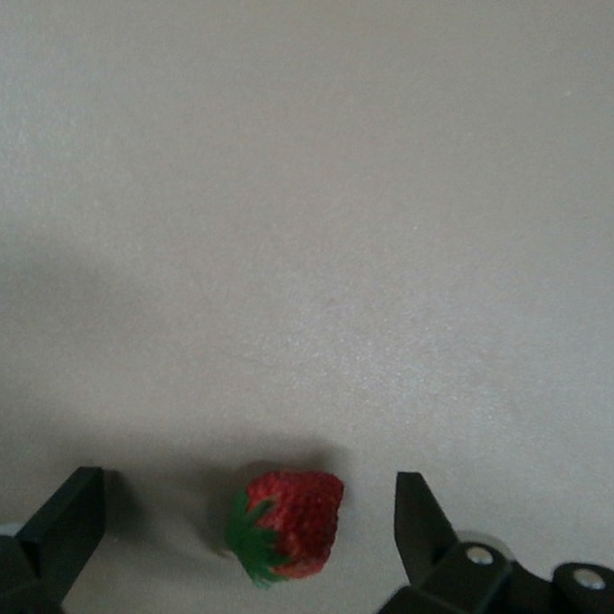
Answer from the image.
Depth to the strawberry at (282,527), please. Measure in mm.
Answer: Maybe 138 millimeters.
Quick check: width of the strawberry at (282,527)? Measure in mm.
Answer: 31 millimeters or so.
